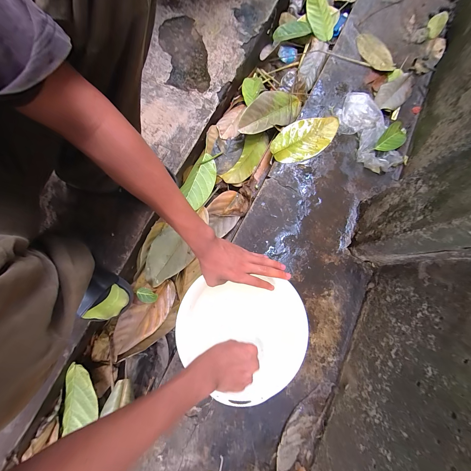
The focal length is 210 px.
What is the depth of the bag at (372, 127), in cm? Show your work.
Opposite edges: (346, 94), (396, 166)
Real span ≈ 23.9 cm
Apparent span = sqrt((396 - 346)^2 + (166 - 94)^2) = 88 px
Depth = focal length * real span / apparent span = 210 * 23.9 / 88 = 57.0 cm
